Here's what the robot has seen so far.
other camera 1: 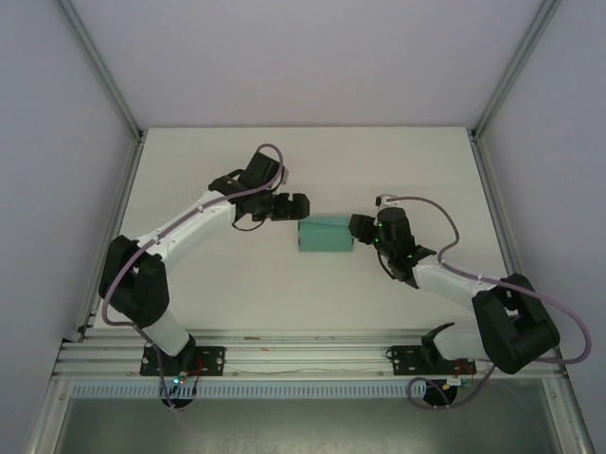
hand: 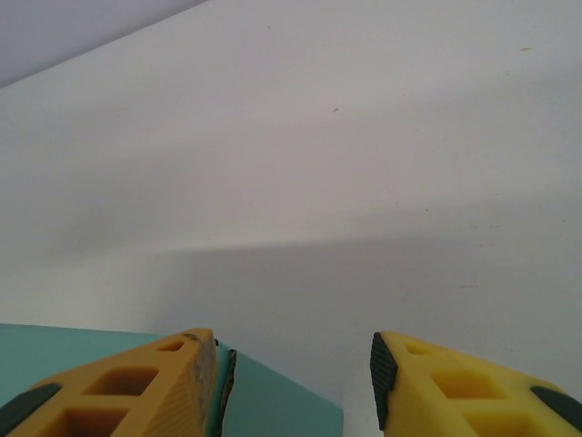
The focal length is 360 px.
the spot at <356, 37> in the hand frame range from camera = 28.4 cm.
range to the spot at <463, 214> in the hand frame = 18.6 cm.
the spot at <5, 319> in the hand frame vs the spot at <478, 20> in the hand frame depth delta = 6.2 cm.
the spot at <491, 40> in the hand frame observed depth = 22.9 cm.
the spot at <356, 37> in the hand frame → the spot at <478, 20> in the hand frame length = 8.8 cm.
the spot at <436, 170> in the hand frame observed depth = 20.4 cm.
